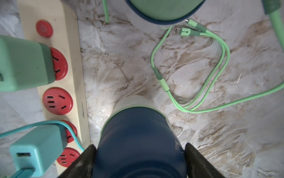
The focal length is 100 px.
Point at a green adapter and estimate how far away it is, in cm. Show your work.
Position in the image: (23, 65)
Opposite edges: (27, 40), (27, 88)
Apparent size = 88 - 40 = 48 px
Physical size ≈ 4.1 cm
Depth = focal length · physical size / apparent size = 100 · 4.1 / 48 = 8.5 cm
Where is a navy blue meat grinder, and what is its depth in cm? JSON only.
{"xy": [138, 130], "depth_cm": 7.6}
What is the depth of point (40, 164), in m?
0.101
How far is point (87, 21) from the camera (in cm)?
13.7
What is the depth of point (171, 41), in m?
0.154
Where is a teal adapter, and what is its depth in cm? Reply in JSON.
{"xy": [37, 148], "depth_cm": 9.8}
